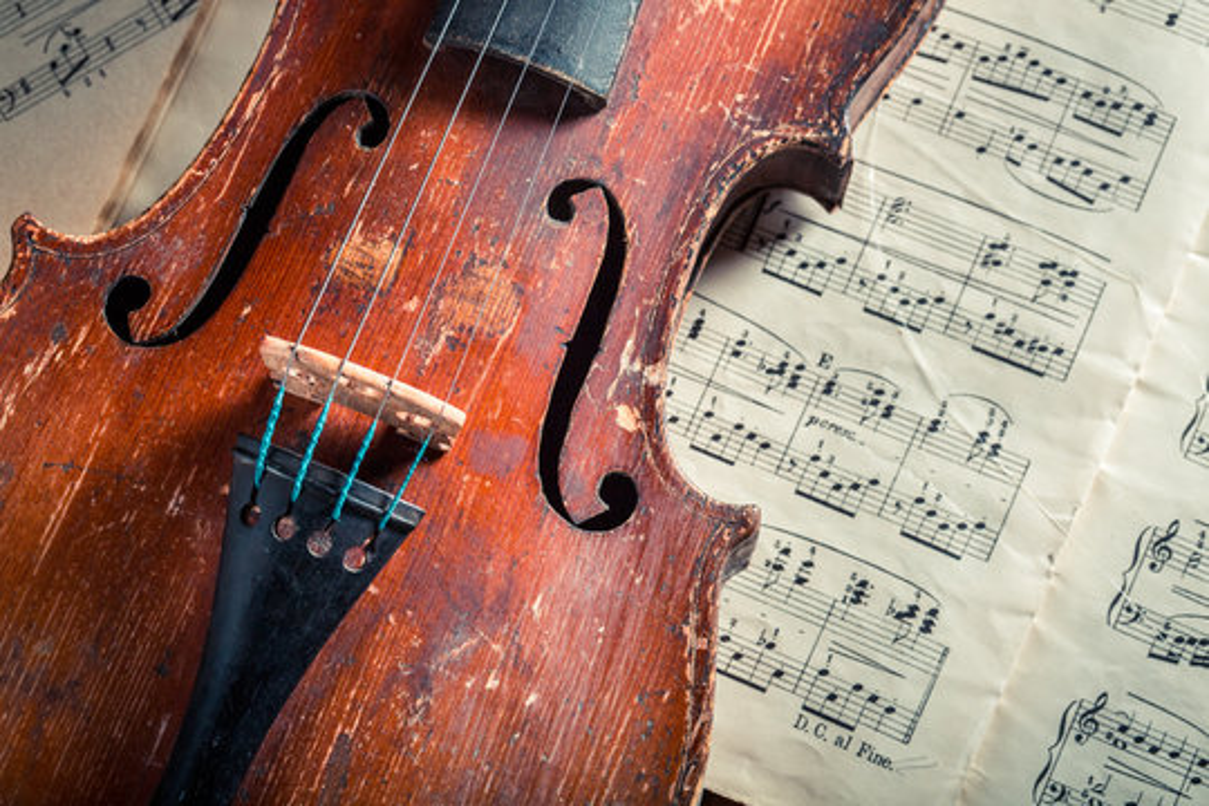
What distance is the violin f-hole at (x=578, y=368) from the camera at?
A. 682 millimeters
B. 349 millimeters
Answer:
B
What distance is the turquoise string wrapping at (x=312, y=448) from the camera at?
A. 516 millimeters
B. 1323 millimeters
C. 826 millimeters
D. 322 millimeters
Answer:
D
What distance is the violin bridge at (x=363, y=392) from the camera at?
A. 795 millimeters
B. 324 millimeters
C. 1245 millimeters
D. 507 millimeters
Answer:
B
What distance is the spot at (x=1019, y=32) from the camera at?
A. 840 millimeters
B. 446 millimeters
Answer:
B
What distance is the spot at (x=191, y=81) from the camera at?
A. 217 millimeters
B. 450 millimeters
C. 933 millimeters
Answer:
B
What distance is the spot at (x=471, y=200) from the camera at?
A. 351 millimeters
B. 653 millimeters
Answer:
A
